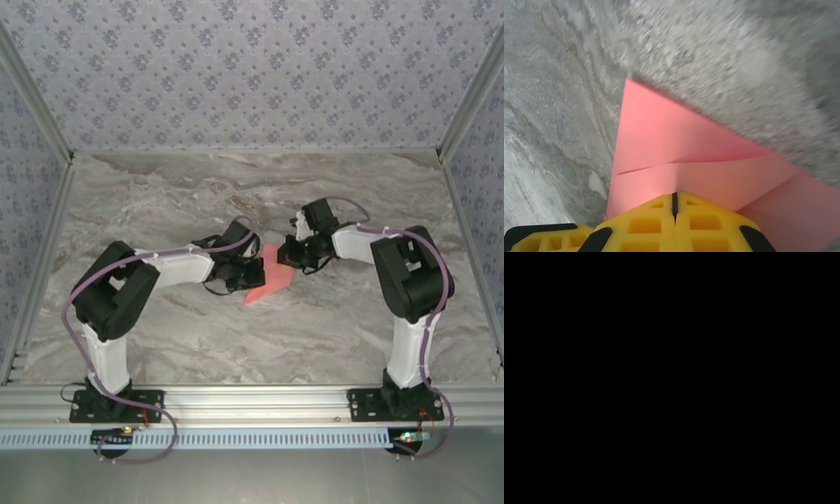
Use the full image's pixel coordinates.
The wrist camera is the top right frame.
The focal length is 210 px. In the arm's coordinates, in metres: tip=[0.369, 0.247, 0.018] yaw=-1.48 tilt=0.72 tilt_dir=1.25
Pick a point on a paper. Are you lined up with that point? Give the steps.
Paper: pixel (662, 142)
Spot straight below the gripper: (679, 200)
Error right in the image ~ -0.005 m
Error up in the image ~ 0.029 m
Image right, in the arm's axes = (cos(yaw), sin(yaw)) = (cos(-1.48), sin(-1.48)) = (0.091, -0.996)
Image up, in the arm's axes = (-sin(yaw), cos(yaw)) = (0.996, 0.091)
Move = error right * image right + error up * image up = -0.005 * (0.091, -0.996) + 0.029 * (0.996, 0.091) = (0.028, 0.008) m
New position = tip + move = (0.369, 0.247) + (0.028, 0.008) = (0.397, 0.255) m
Distance to move = sqrt(0.028**2 + 0.008**2) = 0.029 m
Lined up (within 0.02 m)? 0.029 >= 0.02, so no
